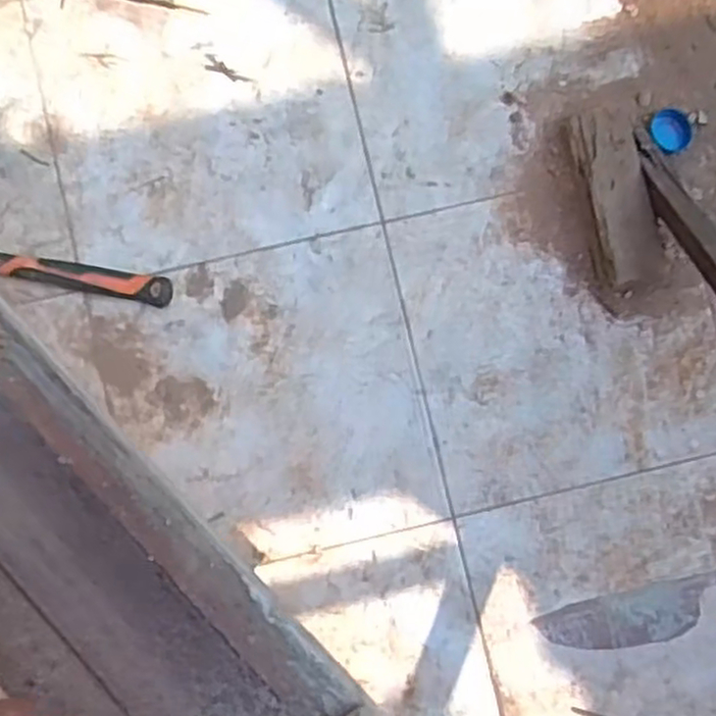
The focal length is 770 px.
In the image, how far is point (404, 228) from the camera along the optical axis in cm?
99.6

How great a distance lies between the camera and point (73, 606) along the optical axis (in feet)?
1.886

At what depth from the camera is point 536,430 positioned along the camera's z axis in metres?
0.984

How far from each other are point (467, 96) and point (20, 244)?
2.008 ft

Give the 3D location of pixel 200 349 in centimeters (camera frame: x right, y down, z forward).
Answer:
(-20.5, -1.0, 100.8)

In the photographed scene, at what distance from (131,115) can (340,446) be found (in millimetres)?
511

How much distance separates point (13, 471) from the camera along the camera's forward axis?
0.666 m

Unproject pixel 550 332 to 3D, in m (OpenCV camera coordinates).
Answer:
(0.251, -0.034, 0.986)

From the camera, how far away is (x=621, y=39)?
979 millimetres

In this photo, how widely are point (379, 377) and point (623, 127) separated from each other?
0.434 m

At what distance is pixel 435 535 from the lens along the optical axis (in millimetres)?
980

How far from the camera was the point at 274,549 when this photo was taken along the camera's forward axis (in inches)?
39.00

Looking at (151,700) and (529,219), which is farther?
(529,219)

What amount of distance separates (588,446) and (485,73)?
0.501 metres

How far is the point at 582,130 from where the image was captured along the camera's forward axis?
0.947 metres

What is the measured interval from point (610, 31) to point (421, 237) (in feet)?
1.174

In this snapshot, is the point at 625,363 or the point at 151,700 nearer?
the point at 151,700

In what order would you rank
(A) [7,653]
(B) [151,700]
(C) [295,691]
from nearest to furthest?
(A) [7,653], (B) [151,700], (C) [295,691]

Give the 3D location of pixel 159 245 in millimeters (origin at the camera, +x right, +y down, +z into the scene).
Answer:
(-259, -147, 1019)

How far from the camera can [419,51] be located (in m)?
0.997

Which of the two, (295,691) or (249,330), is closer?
(295,691)

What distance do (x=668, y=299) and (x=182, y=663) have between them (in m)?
0.711

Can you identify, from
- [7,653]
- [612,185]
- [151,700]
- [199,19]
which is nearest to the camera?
[7,653]
